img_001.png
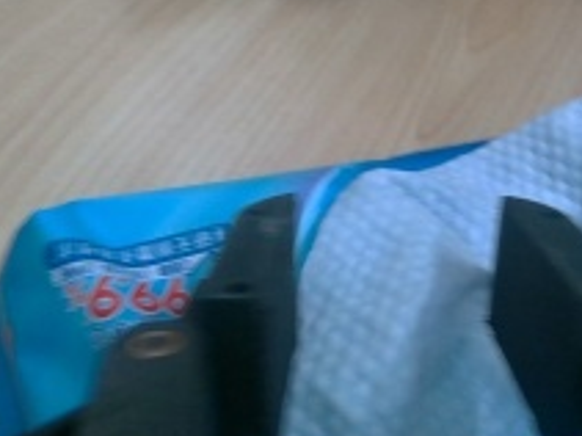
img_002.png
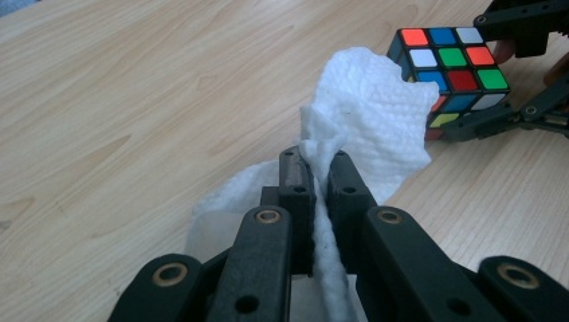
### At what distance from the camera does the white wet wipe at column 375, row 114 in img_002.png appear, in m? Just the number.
0.104

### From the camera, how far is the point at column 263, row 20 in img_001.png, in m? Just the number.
0.253

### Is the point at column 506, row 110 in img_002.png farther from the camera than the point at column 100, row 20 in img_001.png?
no

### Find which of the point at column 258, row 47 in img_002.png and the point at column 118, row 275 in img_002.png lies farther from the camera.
point at column 258, row 47 in img_002.png

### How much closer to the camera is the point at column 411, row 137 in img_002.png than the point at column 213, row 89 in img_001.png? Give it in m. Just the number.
0.123

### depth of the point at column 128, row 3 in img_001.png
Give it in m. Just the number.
0.249

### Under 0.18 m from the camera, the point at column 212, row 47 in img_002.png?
no

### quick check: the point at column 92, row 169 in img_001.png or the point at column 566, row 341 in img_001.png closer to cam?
point at column 566, row 341 in img_001.png

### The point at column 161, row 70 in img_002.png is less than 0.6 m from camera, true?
yes

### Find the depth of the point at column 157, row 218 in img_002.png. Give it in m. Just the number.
0.188

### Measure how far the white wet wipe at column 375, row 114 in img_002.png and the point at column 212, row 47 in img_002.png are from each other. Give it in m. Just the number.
0.202

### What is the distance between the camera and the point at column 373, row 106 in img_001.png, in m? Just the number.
0.236

